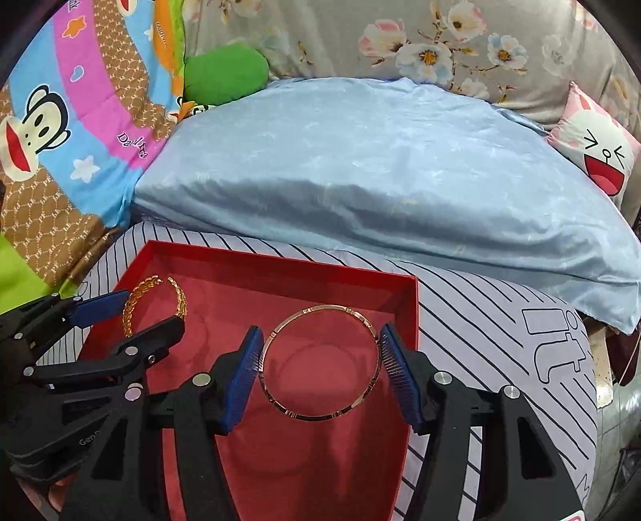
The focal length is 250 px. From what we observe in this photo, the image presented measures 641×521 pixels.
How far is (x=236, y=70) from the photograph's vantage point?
0.647 m

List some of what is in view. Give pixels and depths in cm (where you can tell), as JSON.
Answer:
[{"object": "cuff", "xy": [128, 313], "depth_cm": 14.5}, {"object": "thin rose-gold bangle", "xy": [321, 417]}]

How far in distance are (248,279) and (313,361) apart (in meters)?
0.086

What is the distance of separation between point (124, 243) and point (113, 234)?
8.4 centimetres

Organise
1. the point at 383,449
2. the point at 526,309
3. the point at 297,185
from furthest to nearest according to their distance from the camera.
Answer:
the point at 297,185 > the point at 526,309 > the point at 383,449

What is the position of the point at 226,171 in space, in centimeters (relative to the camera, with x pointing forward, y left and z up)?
(30.4, 13.1, 13.5)

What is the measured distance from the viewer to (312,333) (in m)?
0.186

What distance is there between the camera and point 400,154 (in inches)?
12.42

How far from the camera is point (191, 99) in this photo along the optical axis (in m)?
0.618

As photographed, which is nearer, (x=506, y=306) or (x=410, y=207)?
(x=506, y=306)

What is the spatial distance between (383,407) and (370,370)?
1.16 inches

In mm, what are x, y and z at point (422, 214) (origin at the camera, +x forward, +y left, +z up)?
(256, -111, 61)

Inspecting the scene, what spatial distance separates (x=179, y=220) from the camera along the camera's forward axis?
0.343m

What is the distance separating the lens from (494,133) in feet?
1.460

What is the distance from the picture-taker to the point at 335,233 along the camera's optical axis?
1.005ft

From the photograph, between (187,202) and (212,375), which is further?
(187,202)

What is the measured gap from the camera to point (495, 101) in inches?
24.80

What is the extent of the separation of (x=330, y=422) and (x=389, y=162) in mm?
302
